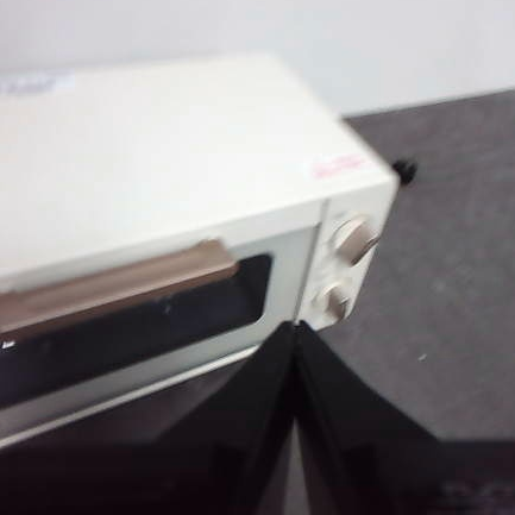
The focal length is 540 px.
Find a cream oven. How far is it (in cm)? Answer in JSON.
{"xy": [119, 224], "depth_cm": 32.3}
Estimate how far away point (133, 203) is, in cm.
33.7
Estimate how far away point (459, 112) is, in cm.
90.9
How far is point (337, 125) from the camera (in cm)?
43.6
